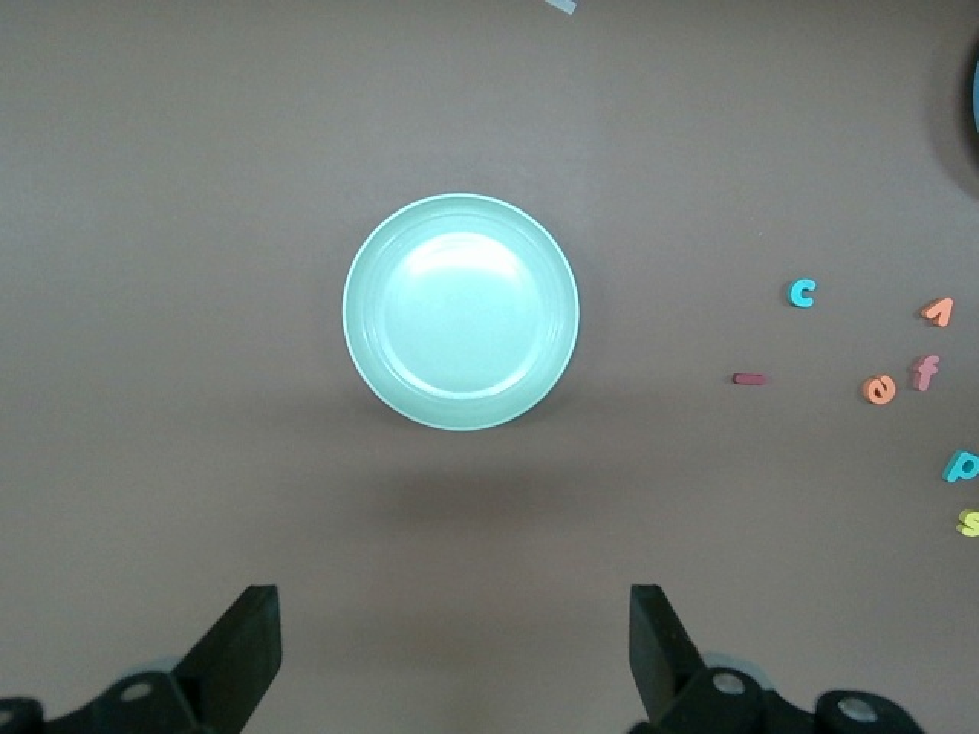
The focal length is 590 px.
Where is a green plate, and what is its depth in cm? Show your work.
Position in the image: (461, 294)
Edges: (377, 228), (545, 395)
Apparent span = sqrt((545 - 377)**2 + (395 - 228)**2) = 237 px
Real span ~ 19.8 cm
Depth = focal length * real span / apparent span = 590 * 19.8 / 237 = 49.3 cm
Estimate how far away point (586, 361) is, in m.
0.530
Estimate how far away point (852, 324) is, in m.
0.533
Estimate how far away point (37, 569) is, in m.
0.545
